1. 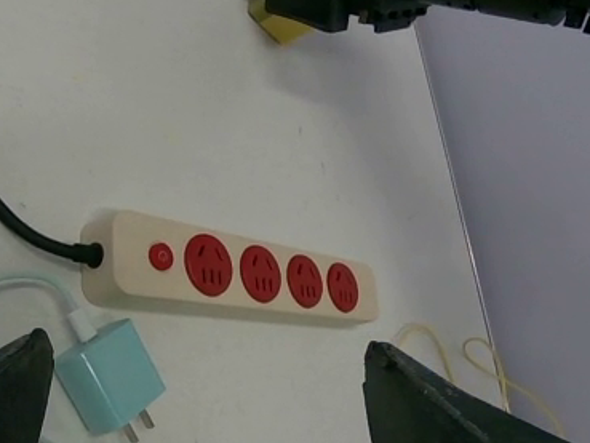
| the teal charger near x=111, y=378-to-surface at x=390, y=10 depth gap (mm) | 169 |
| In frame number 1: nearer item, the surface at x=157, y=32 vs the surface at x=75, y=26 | surface at x=75, y=26 |
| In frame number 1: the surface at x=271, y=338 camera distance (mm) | 427 |
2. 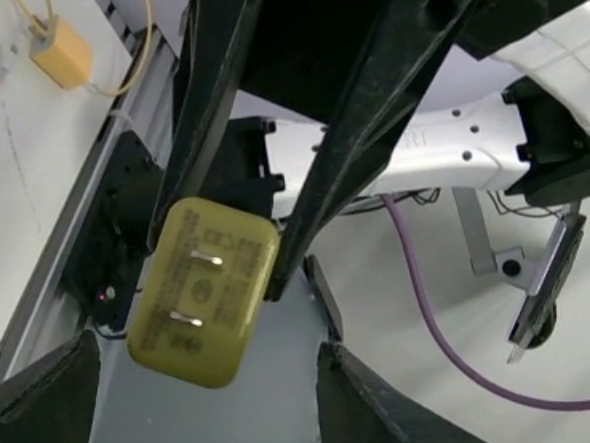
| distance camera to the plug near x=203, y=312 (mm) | 137 |
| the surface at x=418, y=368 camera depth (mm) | 1301 |
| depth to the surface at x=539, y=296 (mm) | 650 |
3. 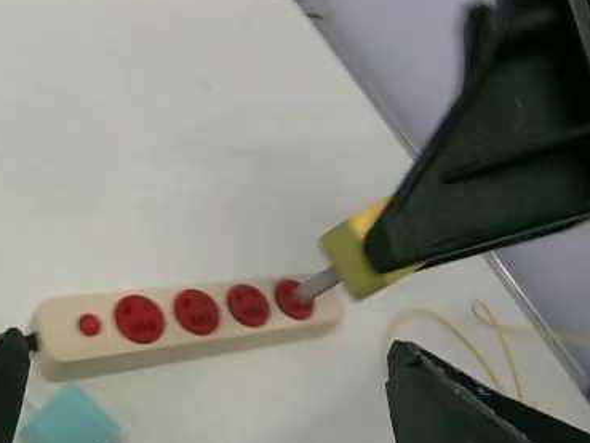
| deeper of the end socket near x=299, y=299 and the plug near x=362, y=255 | end socket |
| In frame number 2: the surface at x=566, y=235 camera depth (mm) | 654 |
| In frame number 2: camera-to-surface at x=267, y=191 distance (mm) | 454 |
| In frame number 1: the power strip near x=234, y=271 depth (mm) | 374 |
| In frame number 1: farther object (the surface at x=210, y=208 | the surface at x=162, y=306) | surface at x=210, y=208 |
